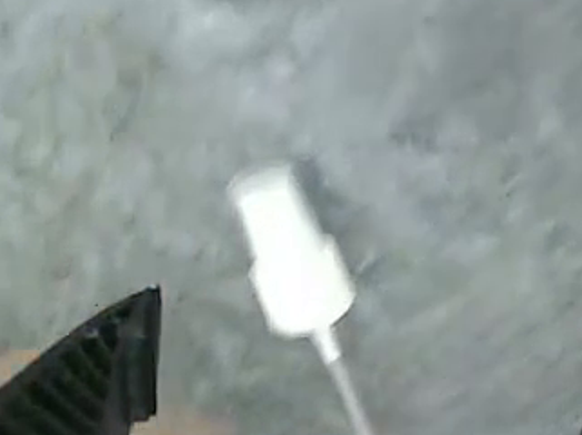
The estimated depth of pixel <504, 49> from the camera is 19.4cm.
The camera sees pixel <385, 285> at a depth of 22.7cm.
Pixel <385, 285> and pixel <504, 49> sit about 7.1cm from each other.
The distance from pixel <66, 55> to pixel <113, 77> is 1.2cm.
